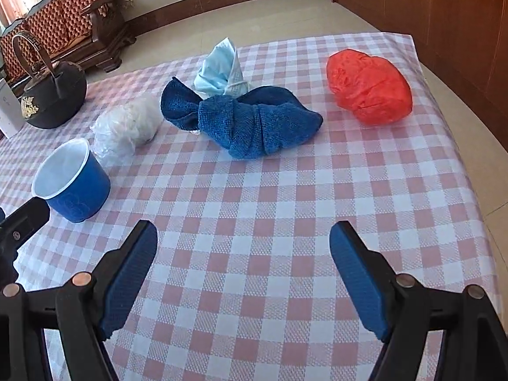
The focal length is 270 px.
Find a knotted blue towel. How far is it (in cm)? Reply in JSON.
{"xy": [260, 123], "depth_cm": 21.3}
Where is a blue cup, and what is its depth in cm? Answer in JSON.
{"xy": [71, 181], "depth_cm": 20.6}
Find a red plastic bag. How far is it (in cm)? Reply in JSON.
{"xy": [367, 85], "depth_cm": 19.1}
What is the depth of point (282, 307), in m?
0.14
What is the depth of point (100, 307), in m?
0.06
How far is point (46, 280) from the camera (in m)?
0.19
